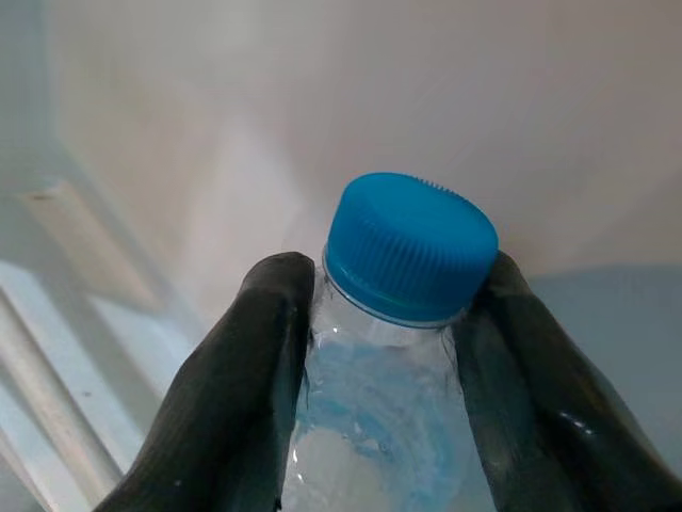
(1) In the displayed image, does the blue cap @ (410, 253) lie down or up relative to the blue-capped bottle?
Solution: up
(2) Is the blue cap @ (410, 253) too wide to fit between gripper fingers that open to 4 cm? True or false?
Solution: false
